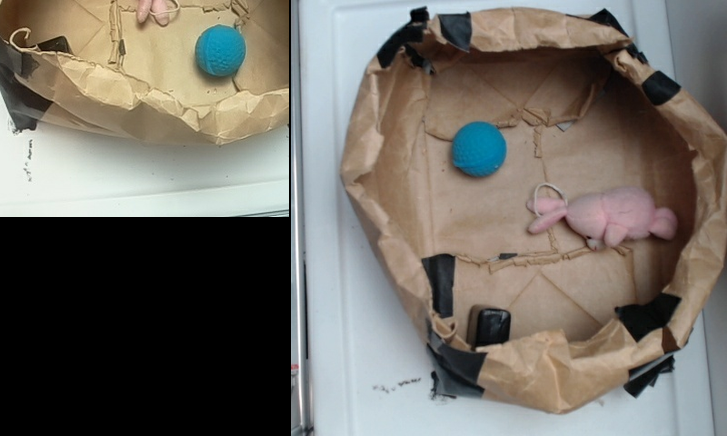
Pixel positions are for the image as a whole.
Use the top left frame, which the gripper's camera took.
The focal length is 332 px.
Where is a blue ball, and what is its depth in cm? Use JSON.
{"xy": [219, 50], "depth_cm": 26.3}
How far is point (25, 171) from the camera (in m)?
0.29
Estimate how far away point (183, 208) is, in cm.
28.6
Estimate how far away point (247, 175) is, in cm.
28.6
